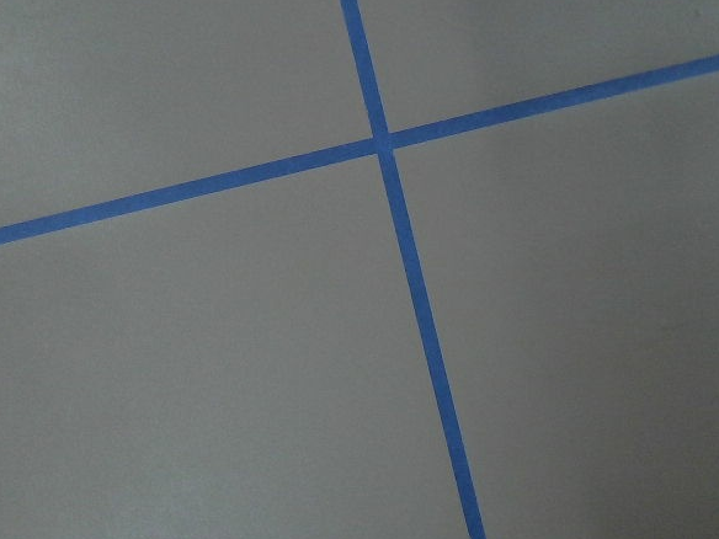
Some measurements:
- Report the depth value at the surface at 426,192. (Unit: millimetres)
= 350
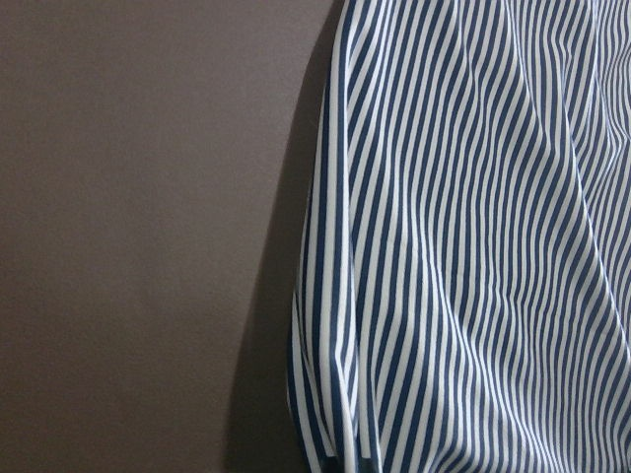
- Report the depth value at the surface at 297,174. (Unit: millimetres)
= 181
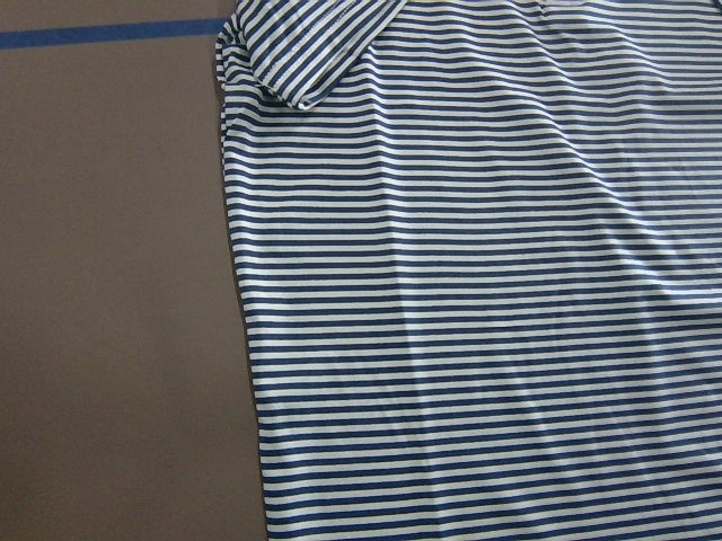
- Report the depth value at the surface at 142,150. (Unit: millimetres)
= 274
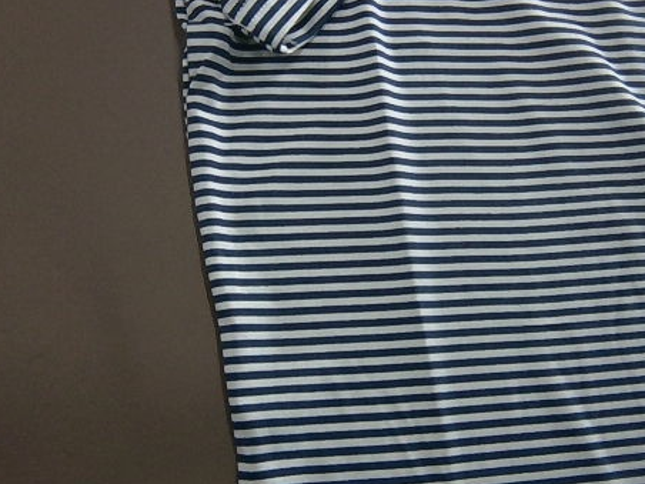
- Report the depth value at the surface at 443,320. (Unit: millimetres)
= 272
